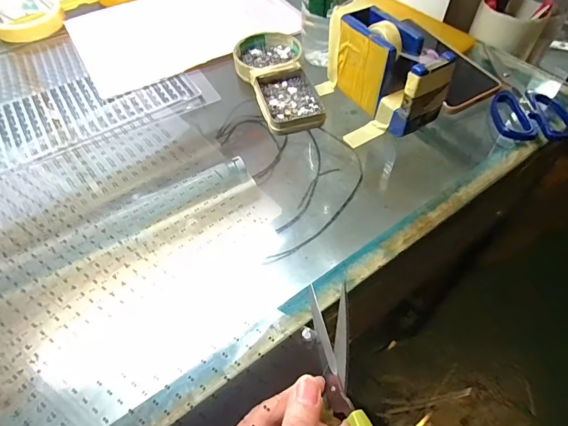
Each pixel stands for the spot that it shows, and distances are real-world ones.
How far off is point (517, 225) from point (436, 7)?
749 mm

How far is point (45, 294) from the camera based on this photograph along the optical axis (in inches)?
11.40

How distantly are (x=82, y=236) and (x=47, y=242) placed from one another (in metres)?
0.029

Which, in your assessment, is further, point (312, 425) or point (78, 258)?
point (78, 258)

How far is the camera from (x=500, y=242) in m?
1.050

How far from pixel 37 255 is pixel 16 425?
0.427 feet

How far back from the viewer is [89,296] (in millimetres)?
288

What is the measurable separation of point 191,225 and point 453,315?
0.974m

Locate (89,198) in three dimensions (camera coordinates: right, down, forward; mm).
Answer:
(-181, -13, 347)

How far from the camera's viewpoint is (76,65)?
481 millimetres

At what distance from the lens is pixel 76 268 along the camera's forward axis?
0.303m

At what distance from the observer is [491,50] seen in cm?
48.1

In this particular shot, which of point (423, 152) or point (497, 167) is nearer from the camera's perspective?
point (497, 167)

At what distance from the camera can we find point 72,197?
13.68 inches

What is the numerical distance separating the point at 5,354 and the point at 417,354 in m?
0.983

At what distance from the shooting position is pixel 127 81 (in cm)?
45.6

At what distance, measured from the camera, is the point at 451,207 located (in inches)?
13.25

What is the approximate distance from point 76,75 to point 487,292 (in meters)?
1.112

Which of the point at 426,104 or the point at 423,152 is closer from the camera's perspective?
the point at 426,104

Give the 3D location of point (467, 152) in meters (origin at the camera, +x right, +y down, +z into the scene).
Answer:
(0.293, -0.097, 0.595)

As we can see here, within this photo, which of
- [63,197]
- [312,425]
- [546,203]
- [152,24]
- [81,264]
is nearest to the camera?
[312,425]

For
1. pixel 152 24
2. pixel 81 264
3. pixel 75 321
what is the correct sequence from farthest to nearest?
pixel 152 24, pixel 81 264, pixel 75 321

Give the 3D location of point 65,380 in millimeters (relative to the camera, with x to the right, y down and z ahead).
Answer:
(-148, 113, 251)
